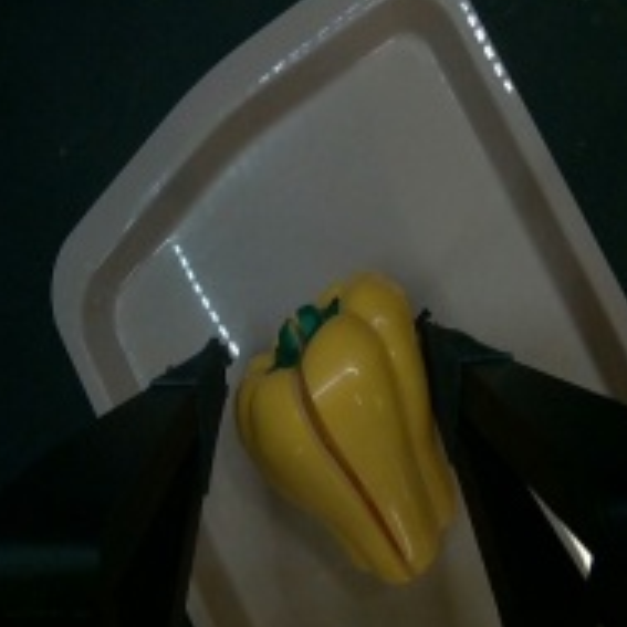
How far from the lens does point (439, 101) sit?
162mm

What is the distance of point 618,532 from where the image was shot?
0.241 feet

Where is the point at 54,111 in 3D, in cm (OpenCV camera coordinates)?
(-8.9, -5.2, 17.4)

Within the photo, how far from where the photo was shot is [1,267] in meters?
0.178

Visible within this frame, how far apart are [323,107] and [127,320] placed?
83mm

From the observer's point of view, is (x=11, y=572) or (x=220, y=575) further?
(x=220, y=575)

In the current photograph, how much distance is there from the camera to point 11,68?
0.175 metres

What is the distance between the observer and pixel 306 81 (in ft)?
0.529

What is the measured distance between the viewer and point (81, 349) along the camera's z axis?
16.3cm

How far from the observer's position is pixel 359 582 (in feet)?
0.571

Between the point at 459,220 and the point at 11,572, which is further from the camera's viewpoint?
the point at 459,220

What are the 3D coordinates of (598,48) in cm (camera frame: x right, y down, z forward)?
(8.8, -6.1, 15.8)

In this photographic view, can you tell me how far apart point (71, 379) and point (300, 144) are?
0.322 ft

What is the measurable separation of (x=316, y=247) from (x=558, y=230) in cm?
7.3

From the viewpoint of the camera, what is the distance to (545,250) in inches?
6.30

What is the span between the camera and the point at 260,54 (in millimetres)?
155

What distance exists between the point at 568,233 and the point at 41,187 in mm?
172

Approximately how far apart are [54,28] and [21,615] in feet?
0.509

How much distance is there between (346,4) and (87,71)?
8.9 centimetres

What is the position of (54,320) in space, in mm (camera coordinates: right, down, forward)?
(-83, 2, 164)

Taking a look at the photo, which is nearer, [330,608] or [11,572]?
[11,572]
